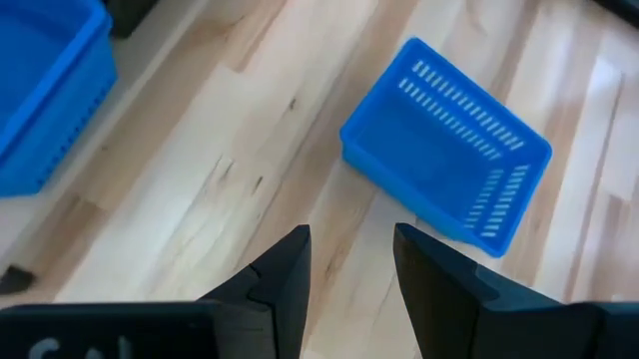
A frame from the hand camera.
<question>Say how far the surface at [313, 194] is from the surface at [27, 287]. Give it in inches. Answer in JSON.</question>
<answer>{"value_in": 8.4}</answer>
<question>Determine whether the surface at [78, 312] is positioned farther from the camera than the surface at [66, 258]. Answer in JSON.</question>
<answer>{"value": false}</answer>
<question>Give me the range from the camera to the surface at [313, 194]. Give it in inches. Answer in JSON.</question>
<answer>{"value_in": 10.9}</answer>
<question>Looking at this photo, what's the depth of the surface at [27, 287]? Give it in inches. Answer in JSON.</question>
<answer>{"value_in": 8.7}</answer>
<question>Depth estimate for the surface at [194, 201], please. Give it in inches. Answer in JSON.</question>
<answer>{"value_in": 10.0}</answer>
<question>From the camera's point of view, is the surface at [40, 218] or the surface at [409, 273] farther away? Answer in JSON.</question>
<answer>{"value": "surface at [40, 218]"}</answer>
